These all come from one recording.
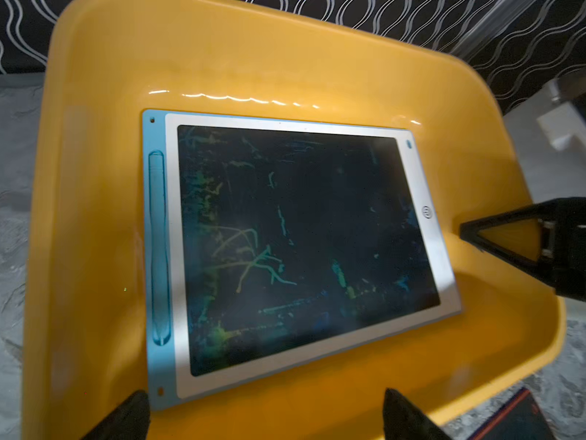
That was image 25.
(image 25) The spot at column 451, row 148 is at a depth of 30 cm.
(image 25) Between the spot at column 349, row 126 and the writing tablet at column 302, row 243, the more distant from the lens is the spot at column 349, row 126.
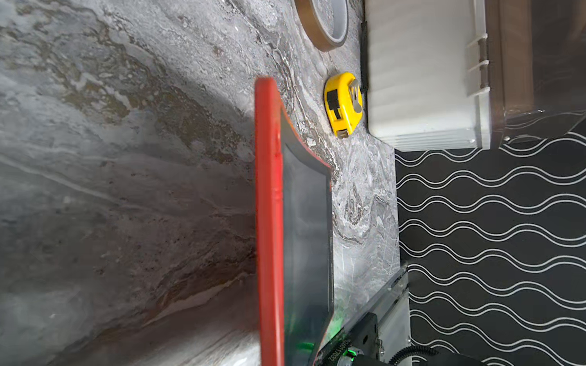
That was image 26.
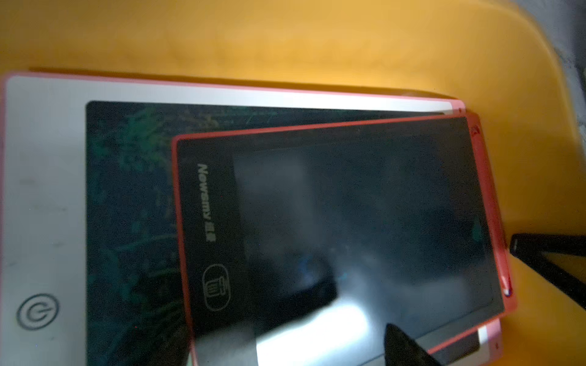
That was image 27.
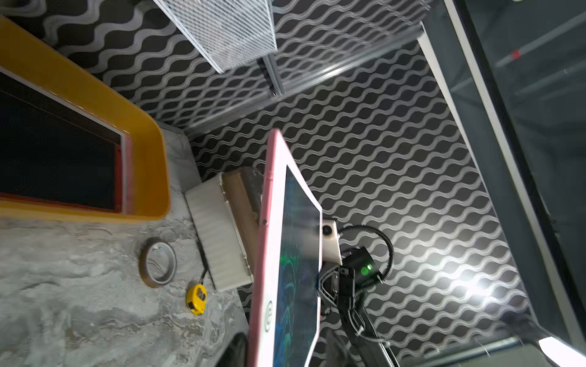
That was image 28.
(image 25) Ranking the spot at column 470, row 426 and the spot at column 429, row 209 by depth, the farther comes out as the spot at column 470, row 426.
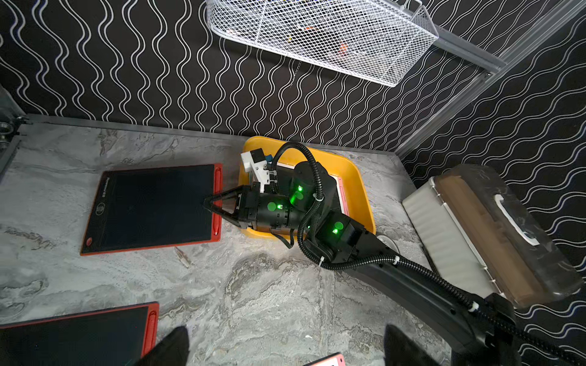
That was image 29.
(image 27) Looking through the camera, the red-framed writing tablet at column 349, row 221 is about 13 cm away.
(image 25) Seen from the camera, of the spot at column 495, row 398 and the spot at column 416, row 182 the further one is the spot at column 495, row 398.
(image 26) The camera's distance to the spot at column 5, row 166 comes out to 8 cm.
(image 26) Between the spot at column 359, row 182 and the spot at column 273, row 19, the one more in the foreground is the spot at column 273, row 19.
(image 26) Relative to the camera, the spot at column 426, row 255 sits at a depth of 56 cm.
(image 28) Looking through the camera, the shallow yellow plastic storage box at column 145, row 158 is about 48 cm away.
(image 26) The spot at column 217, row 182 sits 15 cm from the camera.
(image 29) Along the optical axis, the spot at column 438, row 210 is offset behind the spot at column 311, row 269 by 14 cm.
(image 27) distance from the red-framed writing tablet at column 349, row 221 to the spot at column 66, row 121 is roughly 15 cm
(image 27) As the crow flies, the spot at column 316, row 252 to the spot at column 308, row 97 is 9 cm.
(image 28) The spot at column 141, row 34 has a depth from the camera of 40 cm.
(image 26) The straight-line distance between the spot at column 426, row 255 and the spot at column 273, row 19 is 53 cm.
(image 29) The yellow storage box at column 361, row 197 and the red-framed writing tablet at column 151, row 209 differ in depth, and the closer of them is the red-framed writing tablet.
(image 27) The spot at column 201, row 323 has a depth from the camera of 10 cm.
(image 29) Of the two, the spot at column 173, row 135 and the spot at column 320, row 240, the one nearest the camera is the spot at column 320, row 240.
